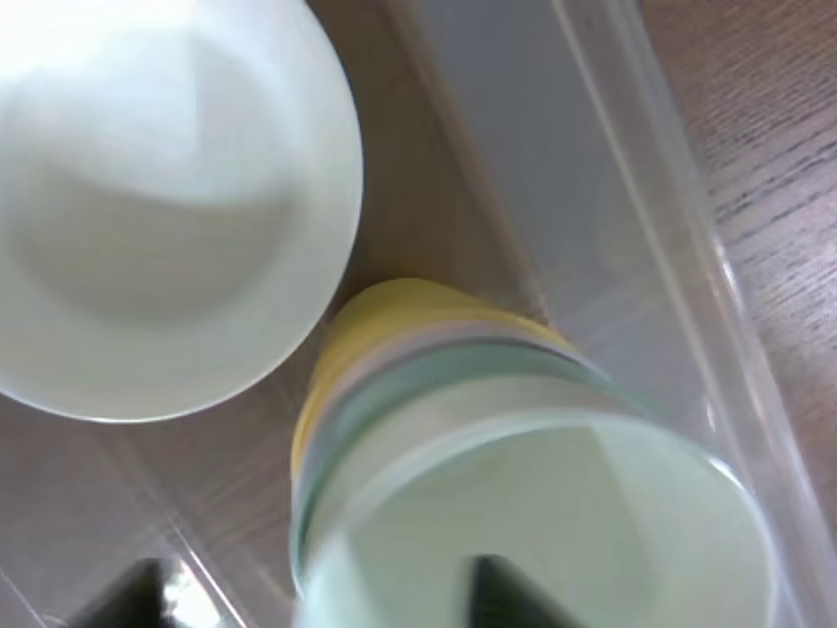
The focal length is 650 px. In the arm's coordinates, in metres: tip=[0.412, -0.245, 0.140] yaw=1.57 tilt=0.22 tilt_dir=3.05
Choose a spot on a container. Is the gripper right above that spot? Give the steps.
Container: pixel (538, 203)
Spot straight below the gripper: (317, 363)
Offset right in the image ≈ 0.077 m
Offset up in the image ≈ 0.057 m
Image right, in the arm's axes = (cos(yaw), sin(yaw)) = (cos(1.57), sin(1.57)) = (0.001, 1.000)
Image up, in the arm's axes = (-sin(yaw), cos(yaw)) = (-1.000, 0.001)
Move = offset right * image right + offset up * image up = 0.077 * (0.001, 1.000) + 0.057 * (-1.000, 0.001) = (-0.057, 0.077) m
New position = tip + move = (0.412, -0.245) + (-0.057, 0.077) = (0.355, -0.168) m
Distance to move = sqrt((-0.057)^2 + 0.077^2) = 0.096 m
Lined up (within 0.02 m)? 0.096 >= 0.02, so no
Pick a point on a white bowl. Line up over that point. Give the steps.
White bowl: pixel (104, 159)
Spot straight below the gripper: (317, 363)
Offset right in the image ≈ -0.062 m
Offset up in the image ≈ 0.068 m
Image right, in the arm's axes = (cos(yaw), sin(yaw)) = (cos(1.57), sin(1.57)) = (0.001, 1.000)
Image up, in the arm's axes = (-sin(yaw), cos(yaw)) = (-1.000, 0.001)
Move = offset right * image right + offset up * image up = -0.062 * (0.001, 1.000) + 0.068 * (-1.000, 0.001) = (-0.068, -0.062) m
New position = tip + move = (0.412, -0.245) + (-0.068, -0.062) = (0.344, -0.307) m
Distance to move = sqrt((-0.068)^2 + (-0.062)^2) = 0.092 m
Lined up to begin with (within 0.02 m)? 0.092 >= 0.02, so no
